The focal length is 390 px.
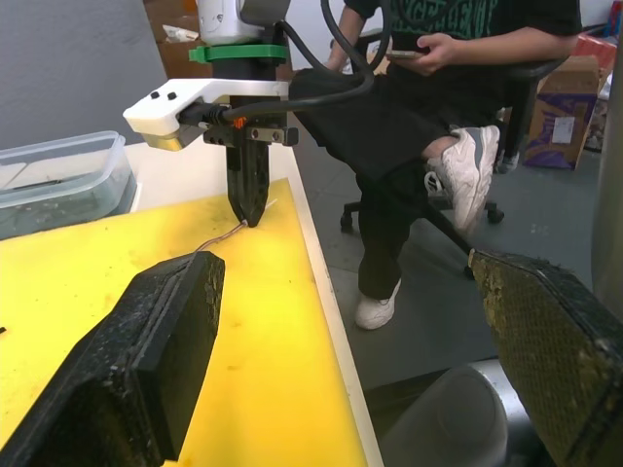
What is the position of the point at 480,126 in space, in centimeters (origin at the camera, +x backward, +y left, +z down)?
(-89.8, -39.6, -25.3)

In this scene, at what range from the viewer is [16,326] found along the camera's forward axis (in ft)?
0.86

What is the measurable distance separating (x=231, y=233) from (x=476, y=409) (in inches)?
9.50

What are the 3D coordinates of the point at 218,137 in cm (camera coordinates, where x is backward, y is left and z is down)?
(-28.0, 6.9, -7.1)

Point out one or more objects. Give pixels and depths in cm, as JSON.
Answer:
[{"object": "person", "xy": [428, 97], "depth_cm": 92.7}]

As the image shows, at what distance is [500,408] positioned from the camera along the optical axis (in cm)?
28.5

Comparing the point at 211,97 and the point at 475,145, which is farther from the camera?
the point at 475,145

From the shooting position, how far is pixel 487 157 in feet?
2.69

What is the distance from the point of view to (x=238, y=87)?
261 millimetres

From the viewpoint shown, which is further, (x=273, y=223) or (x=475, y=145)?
(x=475, y=145)

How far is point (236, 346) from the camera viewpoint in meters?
0.23

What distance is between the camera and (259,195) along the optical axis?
0.31 meters

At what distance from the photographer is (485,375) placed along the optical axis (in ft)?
1.01

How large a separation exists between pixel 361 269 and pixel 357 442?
3.208 ft

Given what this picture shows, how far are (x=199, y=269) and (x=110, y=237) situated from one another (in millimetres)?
300

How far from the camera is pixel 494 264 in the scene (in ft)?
0.29

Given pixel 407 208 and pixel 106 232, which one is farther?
pixel 407 208

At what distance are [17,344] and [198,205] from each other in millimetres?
175
